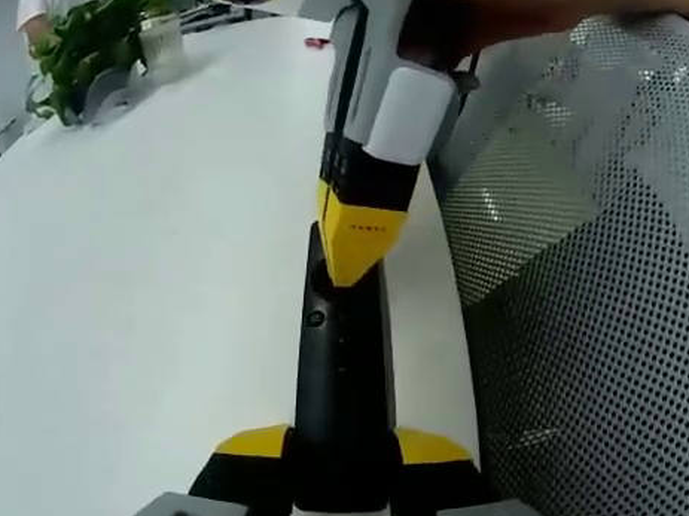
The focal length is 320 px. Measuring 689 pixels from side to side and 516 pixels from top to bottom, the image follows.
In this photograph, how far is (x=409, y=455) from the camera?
8.0 cm

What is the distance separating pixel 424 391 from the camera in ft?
0.44

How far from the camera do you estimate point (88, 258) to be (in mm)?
189

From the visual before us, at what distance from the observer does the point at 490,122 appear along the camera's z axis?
20.1 centimetres

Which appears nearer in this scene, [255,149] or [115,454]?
[115,454]

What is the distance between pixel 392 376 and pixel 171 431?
0.11m

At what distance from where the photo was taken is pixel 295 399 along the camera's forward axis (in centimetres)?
13.2

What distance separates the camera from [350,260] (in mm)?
130

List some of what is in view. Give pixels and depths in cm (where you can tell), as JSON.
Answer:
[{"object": "white mesh chair", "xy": [625, 262]}, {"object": "potted plant", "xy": [97, 39]}, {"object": "white table", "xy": [104, 292], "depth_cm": 16.9}, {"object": "long black remote", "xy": [340, 368], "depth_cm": 12.9}]

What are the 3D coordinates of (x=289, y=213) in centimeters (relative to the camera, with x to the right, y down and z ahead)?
(-3.7, -3.0, 21.1)

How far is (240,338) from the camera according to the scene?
0.15 m

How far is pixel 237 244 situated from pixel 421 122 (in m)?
0.14

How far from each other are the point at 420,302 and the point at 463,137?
14.7 cm

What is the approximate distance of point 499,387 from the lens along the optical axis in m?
0.15

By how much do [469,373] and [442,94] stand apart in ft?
0.41

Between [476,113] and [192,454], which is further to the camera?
[476,113]

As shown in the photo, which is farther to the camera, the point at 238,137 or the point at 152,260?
the point at 238,137

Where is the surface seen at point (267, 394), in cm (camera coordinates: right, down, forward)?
(-3.6, 6.3, 13.4)
